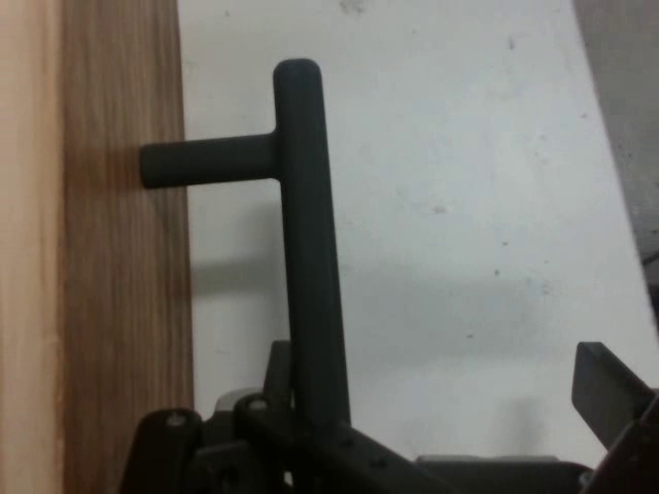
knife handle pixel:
knife handle not visible
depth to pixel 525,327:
24.3 centimeters
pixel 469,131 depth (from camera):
26.1 centimeters
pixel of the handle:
310,257
